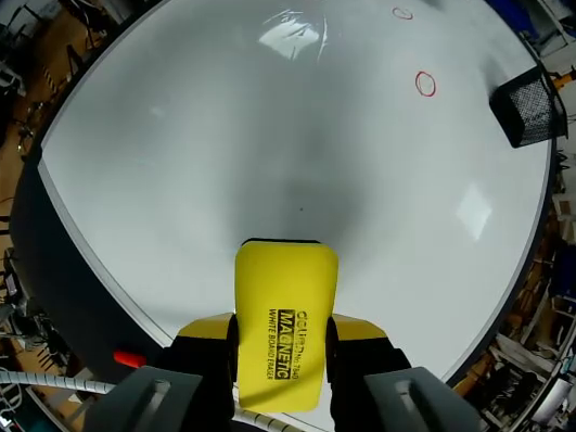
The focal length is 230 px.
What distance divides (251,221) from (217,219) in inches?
1.01

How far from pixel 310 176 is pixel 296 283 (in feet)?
0.311

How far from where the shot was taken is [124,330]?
166 mm

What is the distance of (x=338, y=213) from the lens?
0.556ft

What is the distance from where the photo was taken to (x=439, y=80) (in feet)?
0.568

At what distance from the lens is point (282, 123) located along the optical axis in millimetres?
167

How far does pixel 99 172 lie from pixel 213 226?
13.3cm

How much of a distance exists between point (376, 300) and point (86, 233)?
278mm

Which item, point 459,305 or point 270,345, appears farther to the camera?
point 459,305

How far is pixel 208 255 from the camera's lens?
0.543 ft

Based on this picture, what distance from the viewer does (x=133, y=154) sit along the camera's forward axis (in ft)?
0.531

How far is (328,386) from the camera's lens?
0.168m

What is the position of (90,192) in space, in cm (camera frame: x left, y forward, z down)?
(19.1, 16.0, -2.3)

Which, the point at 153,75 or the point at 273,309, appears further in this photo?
the point at 153,75

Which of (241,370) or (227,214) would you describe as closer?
(241,370)

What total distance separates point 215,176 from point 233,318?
0.109m

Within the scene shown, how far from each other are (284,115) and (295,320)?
0.145 metres

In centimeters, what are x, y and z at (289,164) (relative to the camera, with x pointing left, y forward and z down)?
(-0.1, 16.8, -3.8)

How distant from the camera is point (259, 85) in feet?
0.545

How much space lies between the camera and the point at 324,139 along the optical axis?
0.169 metres

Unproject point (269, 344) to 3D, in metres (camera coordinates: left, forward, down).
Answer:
(0.008, 0.091, 0.058)
